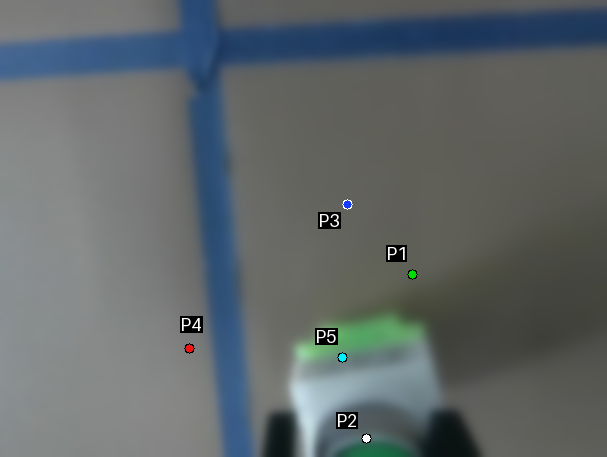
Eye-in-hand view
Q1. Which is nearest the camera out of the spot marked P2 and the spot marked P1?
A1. the spot marked P2

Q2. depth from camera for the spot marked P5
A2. 16.5 cm

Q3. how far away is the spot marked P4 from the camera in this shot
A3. 19.5 cm

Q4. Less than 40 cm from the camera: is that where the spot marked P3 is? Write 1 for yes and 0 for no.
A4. 1

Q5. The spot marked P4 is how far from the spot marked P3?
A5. 6.7 cm

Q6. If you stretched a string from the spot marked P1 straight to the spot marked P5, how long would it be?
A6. 3.6 cm

